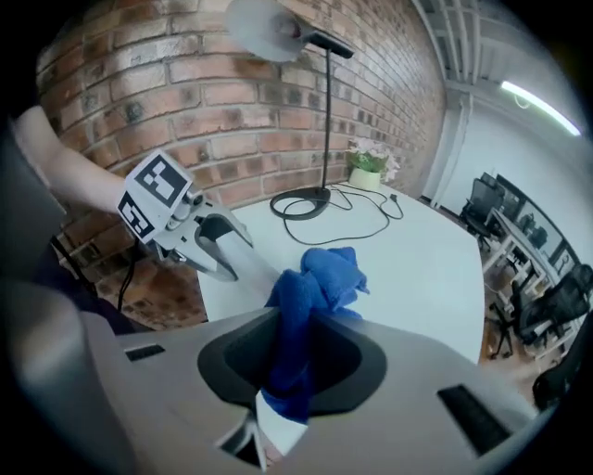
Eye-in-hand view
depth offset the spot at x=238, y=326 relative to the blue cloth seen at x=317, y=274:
-47 mm
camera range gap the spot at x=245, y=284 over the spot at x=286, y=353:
115 mm
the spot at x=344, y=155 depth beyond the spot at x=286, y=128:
179 mm
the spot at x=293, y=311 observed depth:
90 mm
